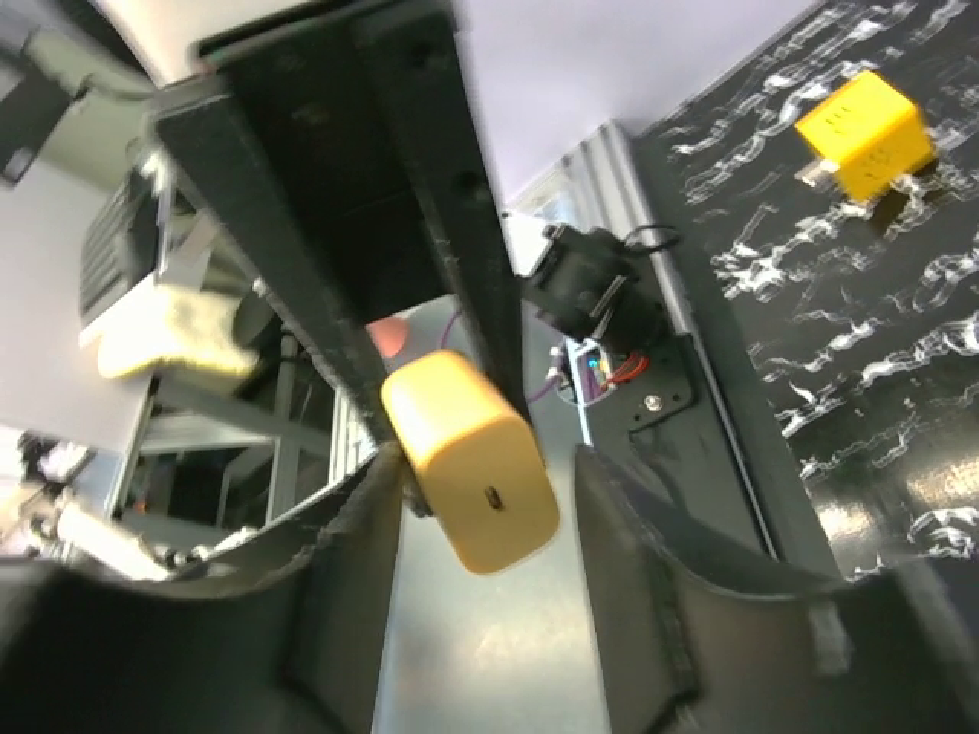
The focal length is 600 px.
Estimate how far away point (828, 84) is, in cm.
52.8
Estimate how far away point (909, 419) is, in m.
0.39
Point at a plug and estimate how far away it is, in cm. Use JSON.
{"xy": [468, 457], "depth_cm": 13.0}
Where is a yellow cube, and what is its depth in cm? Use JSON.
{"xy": [865, 135], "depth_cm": 42.2}
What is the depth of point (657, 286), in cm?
57.7
